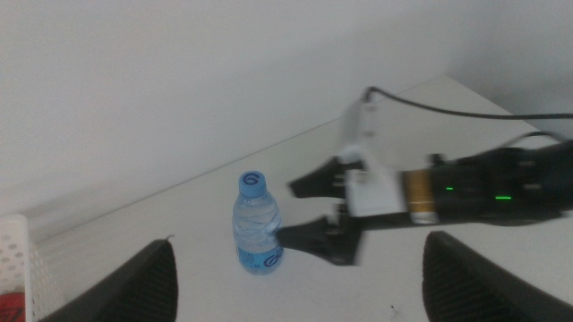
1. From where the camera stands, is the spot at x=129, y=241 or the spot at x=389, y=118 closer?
the spot at x=129, y=241
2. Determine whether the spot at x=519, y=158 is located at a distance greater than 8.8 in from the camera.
yes
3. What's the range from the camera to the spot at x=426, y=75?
34.7 in
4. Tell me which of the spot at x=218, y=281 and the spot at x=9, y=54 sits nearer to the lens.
the spot at x=9, y=54
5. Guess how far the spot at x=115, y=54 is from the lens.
20.1 in
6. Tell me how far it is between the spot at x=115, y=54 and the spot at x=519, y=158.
18.2 in
